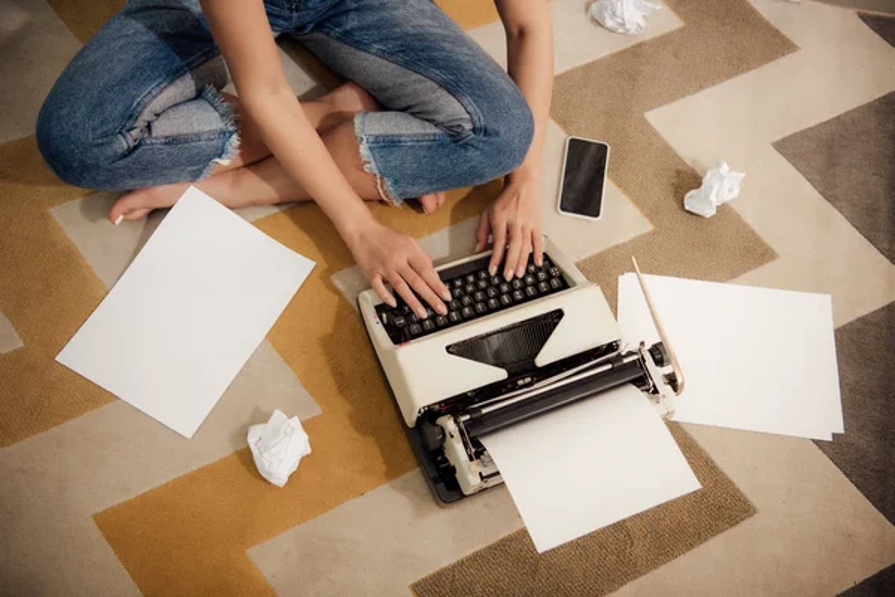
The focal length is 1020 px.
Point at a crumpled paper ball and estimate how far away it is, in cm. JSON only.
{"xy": [278, 447], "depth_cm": 134.4}
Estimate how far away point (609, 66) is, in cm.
175.6
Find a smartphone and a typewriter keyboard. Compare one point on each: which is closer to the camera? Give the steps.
Smartphone: at (583, 178), depth ≈ 161.9 cm
Typewriter keyboard: at (472, 297), depth ≈ 137.0 cm
Depths: 137.0 < 161.9
Closer: typewriter keyboard
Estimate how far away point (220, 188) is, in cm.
151.0
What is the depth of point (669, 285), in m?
1.549
